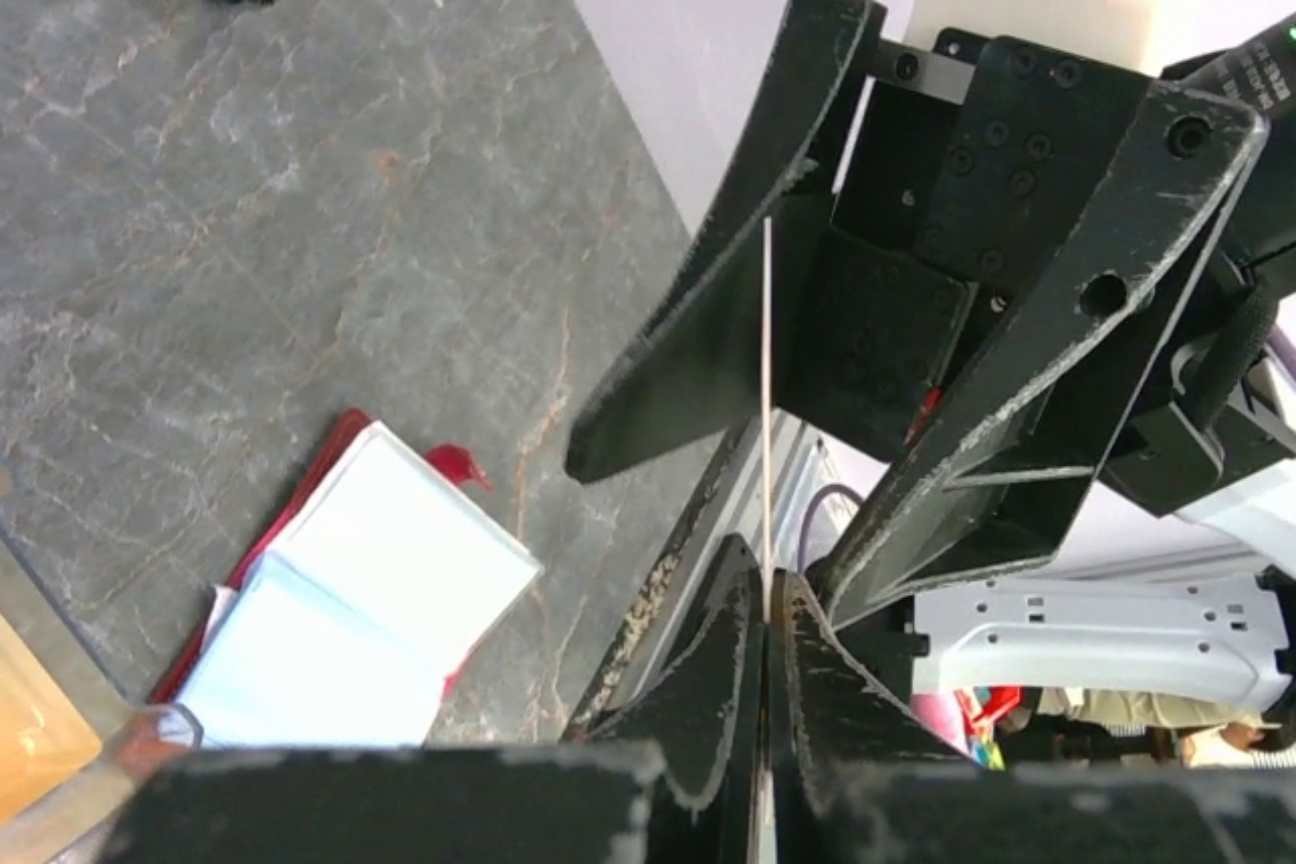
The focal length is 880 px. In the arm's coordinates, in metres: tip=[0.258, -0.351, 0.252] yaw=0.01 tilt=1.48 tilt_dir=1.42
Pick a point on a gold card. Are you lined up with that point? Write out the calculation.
Gold card: at (1, 737)
Where the gripper would land if lowered vertically: (767, 587)
Offset right in the picture ~ -0.021 m
Offset up in the picture ~ -0.005 m
Picture right, in the arm's axes = (cos(yaw), sin(yaw)) = (cos(0.01), sin(0.01)) = (1.000, 0.010)
Picture up, in the arm's axes = (-sin(yaw), cos(yaw)) = (-0.010, 1.000)
Move = offset right * picture right + offset up * picture up = -0.021 * (1.000, 0.010) + (-0.005) * (-0.010, 1.000) = (-0.021, -0.005) m
Goal = tip + move = (0.258, -0.351) + (-0.021, -0.005) = (0.237, -0.356) m
Length of the move = sqrt((-0.021)**2 + (-0.005)**2) = 0.022 m
Lined up (within 0.02 m)? 0.022 >= 0.02, so no
